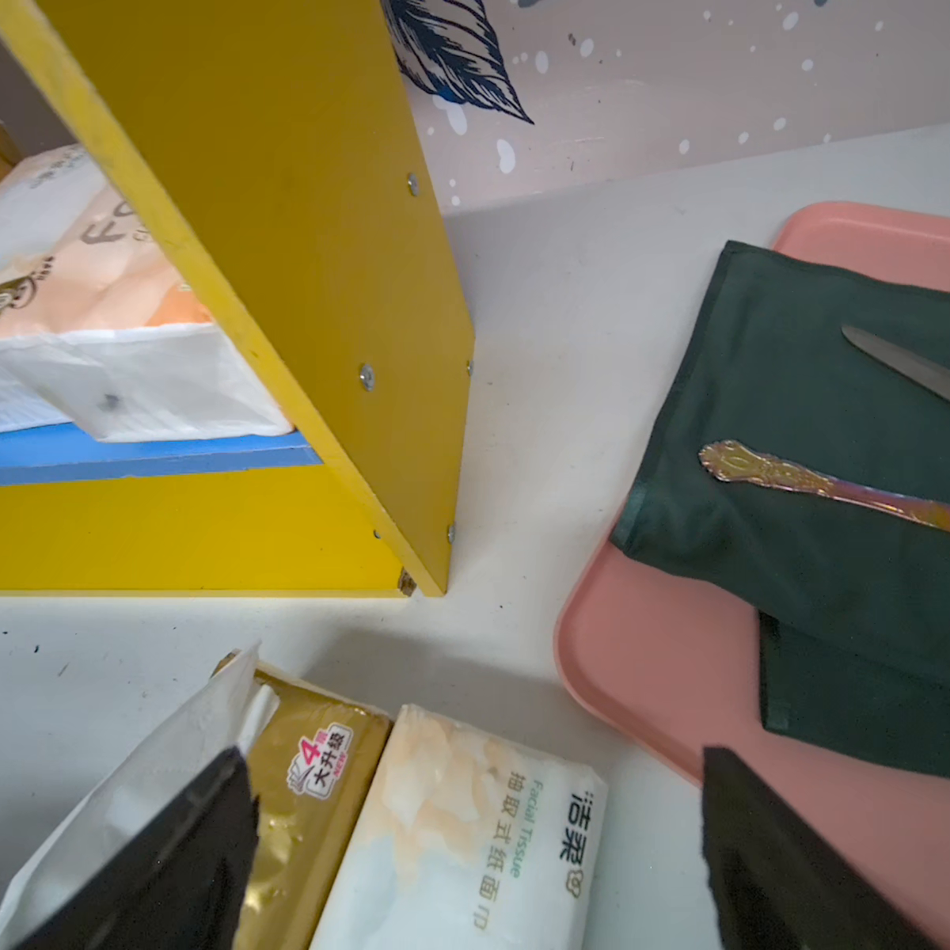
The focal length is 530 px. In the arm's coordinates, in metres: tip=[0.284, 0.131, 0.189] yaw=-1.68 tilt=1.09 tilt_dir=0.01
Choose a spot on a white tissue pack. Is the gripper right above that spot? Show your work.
White tissue pack: pixel (476, 839)
Going straight down, the gripper lands at: (544, 827)
Error right in the picture ~ -0.025 m
Error up in the picture ~ -0.004 m
Picture right, in the arm's axes = (cos(yaw), sin(yaw)) = (cos(-1.68), sin(-1.68)) = (-0.109, -0.994)
Picture up, in the arm's axes = (-sin(yaw), cos(yaw)) = (0.994, -0.109)
Move = error right * picture right + error up * picture up = -0.025 * (-0.109, -0.994) + (-0.004) * (0.994, -0.109) = (-0.001, 0.025) m
Target = tip + move = (0.284, 0.131) + (-0.001, 0.025) = (0.283, 0.156) m
Length of the move = sqrt((-0.001)**2 + 0.025**2) = 0.025 m
Lined up (within 0.02 m)? 0.025 >= 0.02, so no
